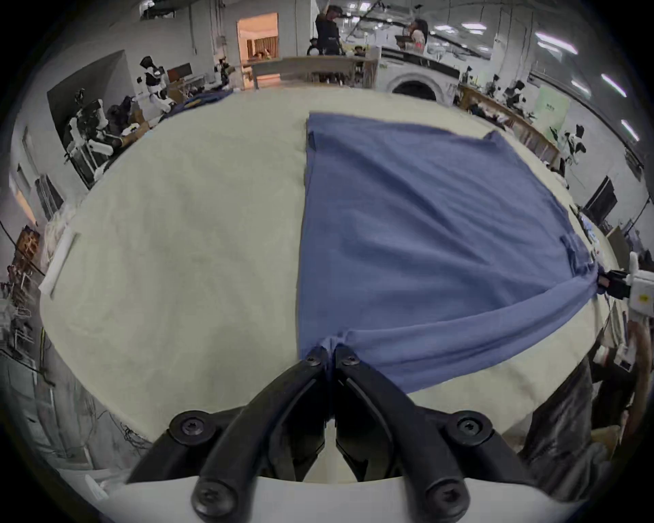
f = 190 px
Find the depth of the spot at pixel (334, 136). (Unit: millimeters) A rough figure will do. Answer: 245 mm
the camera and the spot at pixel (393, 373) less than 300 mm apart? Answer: yes
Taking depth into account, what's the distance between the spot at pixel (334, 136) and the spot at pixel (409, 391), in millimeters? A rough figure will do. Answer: 327 mm
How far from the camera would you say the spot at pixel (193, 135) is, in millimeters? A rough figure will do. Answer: 304 mm
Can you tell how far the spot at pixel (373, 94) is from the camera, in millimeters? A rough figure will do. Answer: 548 mm
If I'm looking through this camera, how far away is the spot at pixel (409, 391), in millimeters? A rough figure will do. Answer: 143 mm
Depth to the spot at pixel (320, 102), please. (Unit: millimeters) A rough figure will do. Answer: 405 mm
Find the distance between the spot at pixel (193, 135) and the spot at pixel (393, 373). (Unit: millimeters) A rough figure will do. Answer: 545 mm
